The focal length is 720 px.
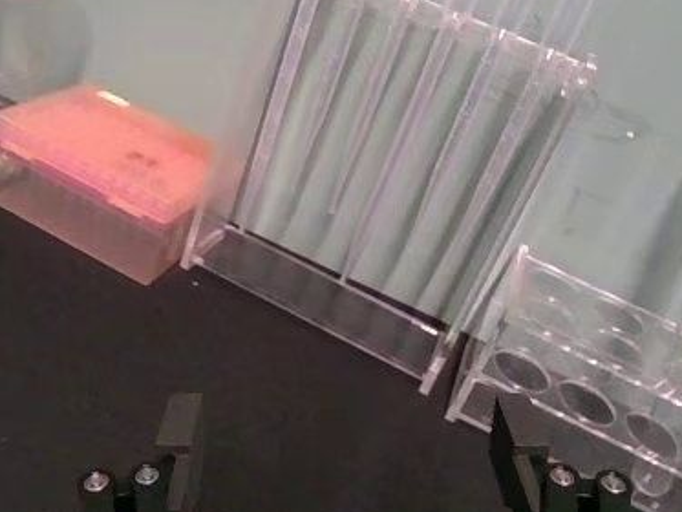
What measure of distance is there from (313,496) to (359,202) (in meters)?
0.179

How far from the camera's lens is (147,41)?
0.431m

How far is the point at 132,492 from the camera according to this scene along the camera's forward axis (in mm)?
139

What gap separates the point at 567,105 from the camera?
1.138ft

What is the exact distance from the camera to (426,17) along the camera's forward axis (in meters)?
0.351

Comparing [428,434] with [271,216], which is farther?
[271,216]

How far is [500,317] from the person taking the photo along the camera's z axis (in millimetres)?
378

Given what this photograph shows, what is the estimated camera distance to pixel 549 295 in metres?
0.411

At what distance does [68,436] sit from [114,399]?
2.7 cm

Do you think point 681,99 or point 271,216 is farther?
point 271,216

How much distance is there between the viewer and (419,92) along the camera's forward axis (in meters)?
0.382

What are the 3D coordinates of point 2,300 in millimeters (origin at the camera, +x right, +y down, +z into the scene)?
(-161, 21, 339)

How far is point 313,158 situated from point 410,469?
18.3cm

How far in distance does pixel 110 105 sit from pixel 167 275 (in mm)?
113

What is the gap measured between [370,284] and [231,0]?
0.190 metres

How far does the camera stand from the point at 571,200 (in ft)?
1.299

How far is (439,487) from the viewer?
0.341 meters

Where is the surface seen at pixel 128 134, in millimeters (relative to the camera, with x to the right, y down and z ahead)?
(-121, -69, 402)

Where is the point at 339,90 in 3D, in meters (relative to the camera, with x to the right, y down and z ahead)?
(-0.001, -0.093, 0.398)
